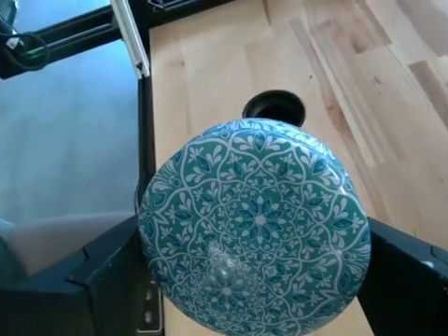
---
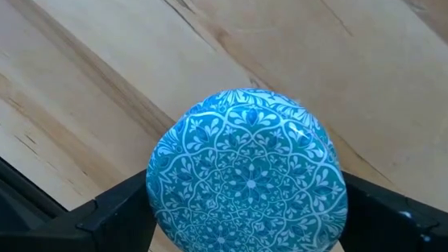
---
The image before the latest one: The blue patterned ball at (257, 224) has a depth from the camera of seventy-six millimetres.
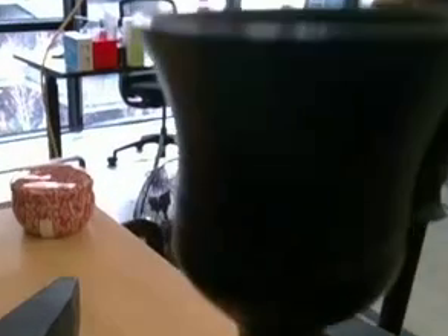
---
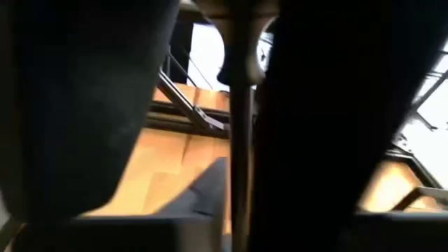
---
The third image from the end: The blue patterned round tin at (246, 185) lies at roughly seventy-five millimetres from the camera.
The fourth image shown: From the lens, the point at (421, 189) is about two hundred forty-five millimetres away.
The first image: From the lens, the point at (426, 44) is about three hundred fifty-four millimetres away.
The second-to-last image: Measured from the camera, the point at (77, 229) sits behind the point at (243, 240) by two hundred ninety millimetres.
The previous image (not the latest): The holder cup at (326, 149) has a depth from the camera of sixty millimetres.
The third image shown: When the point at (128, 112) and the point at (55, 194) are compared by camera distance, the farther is the point at (128, 112).
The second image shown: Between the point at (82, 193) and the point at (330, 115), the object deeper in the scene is the point at (82, 193).
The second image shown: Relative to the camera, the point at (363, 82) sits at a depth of ninety-two millimetres.
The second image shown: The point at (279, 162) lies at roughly seventy-two millimetres from the camera.
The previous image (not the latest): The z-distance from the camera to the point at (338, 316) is sixty-nine millimetres.
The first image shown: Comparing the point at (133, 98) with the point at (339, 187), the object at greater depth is the point at (133, 98).
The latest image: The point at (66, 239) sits thirty-four millimetres from the camera.
